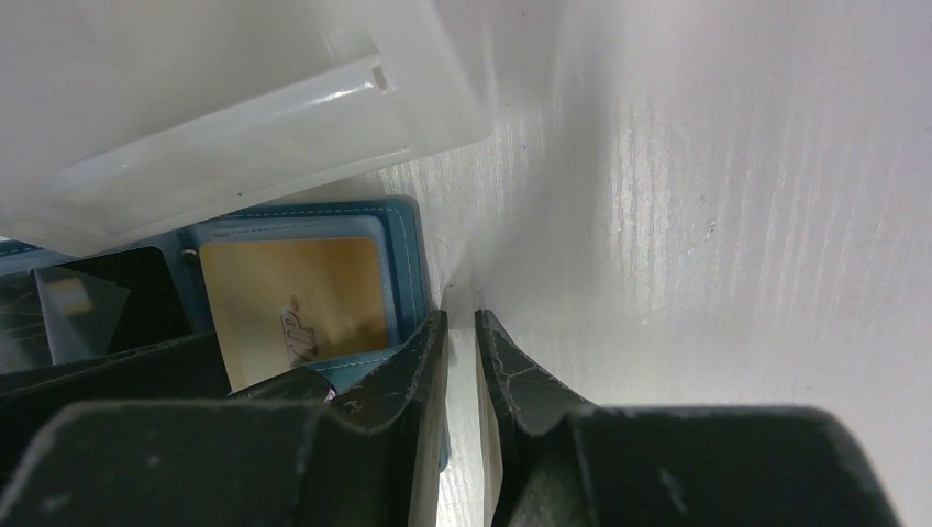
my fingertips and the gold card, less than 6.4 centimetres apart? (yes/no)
yes
